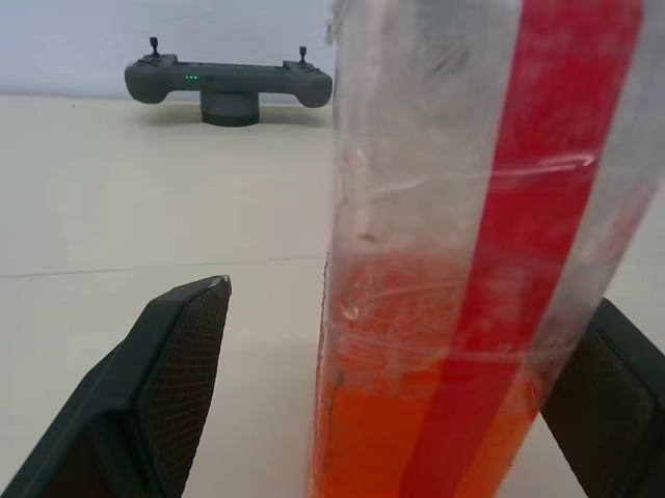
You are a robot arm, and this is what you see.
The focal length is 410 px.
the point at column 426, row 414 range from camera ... 2.6 inches
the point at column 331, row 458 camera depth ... 3.0 inches
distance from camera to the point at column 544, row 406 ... 3.1 inches
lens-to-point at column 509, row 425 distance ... 2.8 inches
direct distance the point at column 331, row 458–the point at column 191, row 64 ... 18.2 inches
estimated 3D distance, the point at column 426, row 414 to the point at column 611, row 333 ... 1.3 inches
